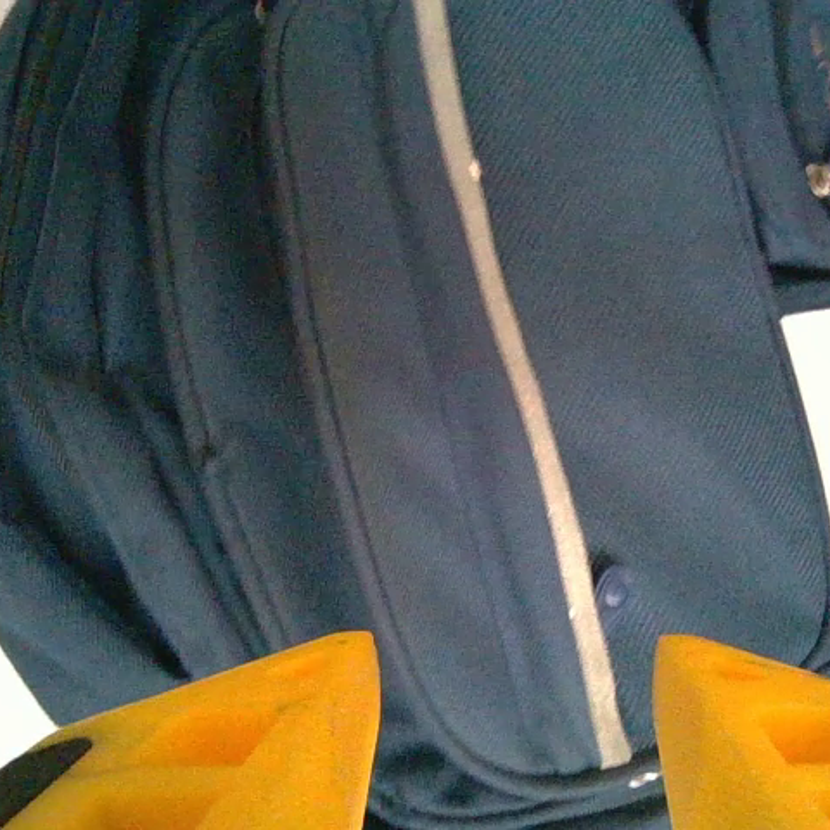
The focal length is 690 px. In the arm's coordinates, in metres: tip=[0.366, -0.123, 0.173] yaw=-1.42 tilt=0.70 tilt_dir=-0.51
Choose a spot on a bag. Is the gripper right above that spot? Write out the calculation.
Bag: pixel (400, 320)
Where the gripper would land: (362, 582)
Offset right in the picture: about 0.010 m
Offset up in the picture: about 0.065 m
Picture right, in the arm's axes = (cos(yaw), sin(yaw)) = (cos(-1.42), sin(-1.42)) = (0.150, -0.989)
Picture up, in the arm's axes = (-sin(yaw), cos(yaw)) = (0.989, 0.150)
Move = offset right * picture right + offset up * picture up = 0.010 * (0.150, -0.989) + 0.065 * (0.989, 0.150) = (0.066, 0.000) m
Target = tip + move = (0.366, -0.123) + (0.066, 0.000) = (0.432, -0.123) m
Distance to move = sqrt(0.066^2 + 0.000^2) = 0.066 m
Lined up (within 0.02 m)? 0.066 >= 0.02, so no
